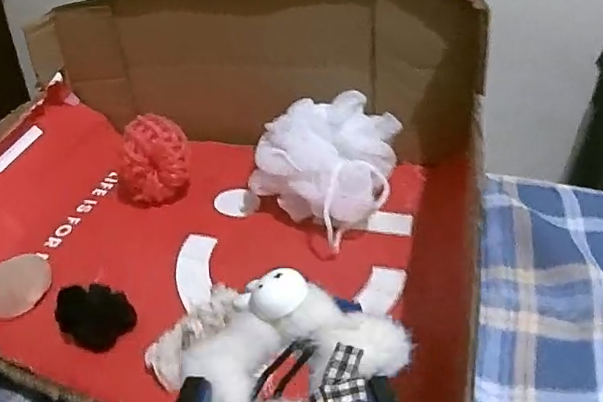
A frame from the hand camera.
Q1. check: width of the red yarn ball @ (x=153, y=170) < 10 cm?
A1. Yes.

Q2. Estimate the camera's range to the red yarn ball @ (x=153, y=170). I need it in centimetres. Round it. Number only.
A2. 33

